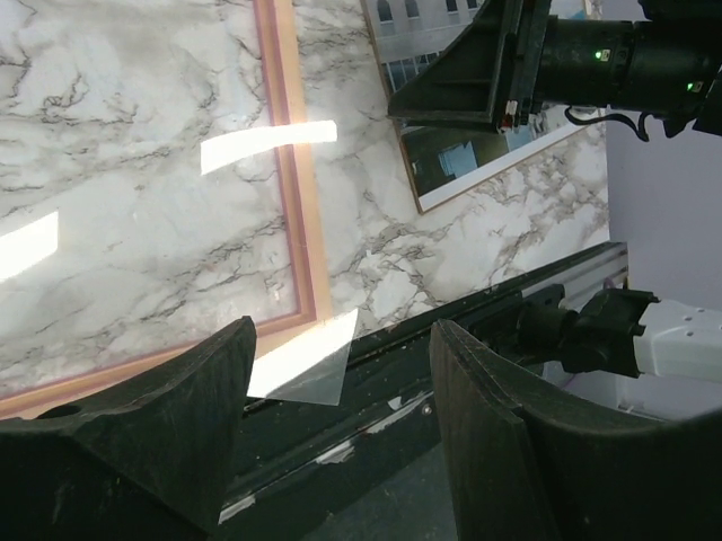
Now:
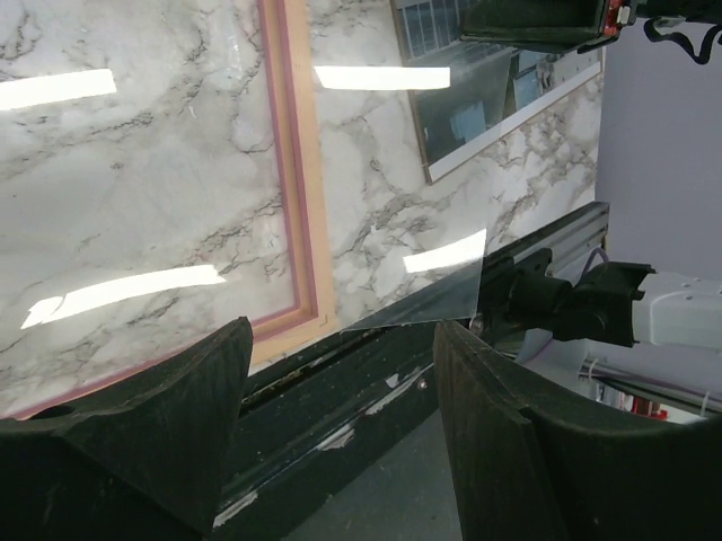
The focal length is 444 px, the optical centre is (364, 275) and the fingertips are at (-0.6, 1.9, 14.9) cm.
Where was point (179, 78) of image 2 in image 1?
[193, 120]
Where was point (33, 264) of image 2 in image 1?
[67, 262]
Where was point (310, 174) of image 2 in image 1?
[307, 201]
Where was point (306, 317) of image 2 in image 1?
[306, 323]
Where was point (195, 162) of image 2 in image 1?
[204, 187]
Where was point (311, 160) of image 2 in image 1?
[308, 189]
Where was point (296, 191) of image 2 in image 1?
[295, 215]
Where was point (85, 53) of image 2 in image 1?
[119, 102]
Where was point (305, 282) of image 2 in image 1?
[304, 294]
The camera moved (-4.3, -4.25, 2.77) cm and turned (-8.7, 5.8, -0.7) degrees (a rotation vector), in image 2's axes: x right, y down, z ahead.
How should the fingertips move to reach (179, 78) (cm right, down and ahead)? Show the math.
Match in image 1: (193, 120)
Lens distortion: small
Corrected for the turn = (193, 120) rotated by (8.7, -5.8, 0.7) degrees = (127, 27)
Disparity in x = 127 - 179 = -52 px
Pixels from centre = 127 - 364 = -237 px
Depth = (focal length * move right - pixels from centre * move ahead) / disparity = (444 * (-4.3) - (-237) * 2.77) / (-52) = (-1909.2 - (-656.49)) / (-52) = -1252.71 / (-52) = 24.1 cm
Right of the camera ≈ -10.1 cm
Down from the camera ≈ -10.8 cm
Offset = (right, down, depth) - fingertips = (-10.1, -10.8, 24.1) - (-0.6, 1.9, 14.9) = (-9.5, -12.7, 9.2) cm
Between the fingers? no
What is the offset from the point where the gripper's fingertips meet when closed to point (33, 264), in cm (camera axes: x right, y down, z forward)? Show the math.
Match in image 1: (67, 262)
Lens distortion: small
Corrected for the turn = (67, 262) rotated by (8.7, -5.8, 0.7) degrees = (-9, 186)
Disparity in y = 186 - 264 = -78 px
Pixels from centre = 186 - 275 = -89 px
Depth = (focal length * move down - pixels from centre * move ahead) / disparity = (444 * (-4.25) - (-89) * 2.77) / (-78) = (-1887 - (-246.53)) / (-78) = -1640.47 / (-78) = 21.0 cm
Right of the camera ≈ -15.9 cm
Down from the camera ≈ -0.6 cm
Offset = (right, down, depth) - fingertips = (-15.9, -0.6, 21.0) - (-0.6, 1.9, 14.9) = (-15.3, -2.5, 6.1) cm
Between the fingers? no
